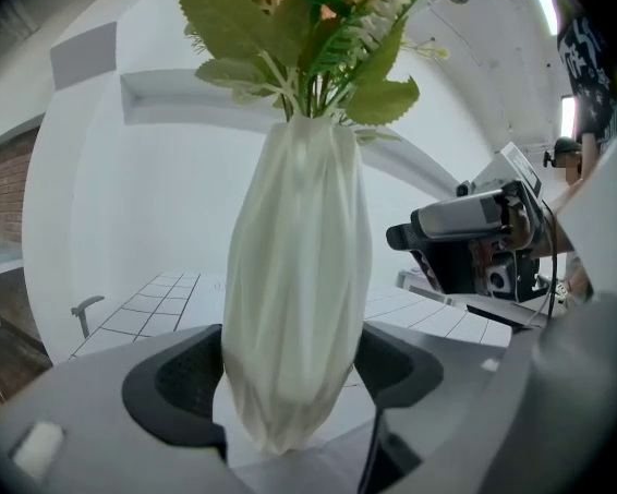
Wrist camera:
How far are point (249, 359) and the ribbed white vase near (295, 297) from each other? In m, please.
Answer:
About 0.036 m
From where this photo was taken, how far away is the ribbed white vase near (295, 297)? In m, please.
Answer:
About 0.059 m
How far is point (355, 196) from me, looking through this camera? In m, please.
Answer:
About 0.066 m
Find the depth of point (437, 181). In m, please.
Answer:
About 1.115 m
What's the range from the camera to point (295, 182)? In m, please.
Answer:
About 0.061 m
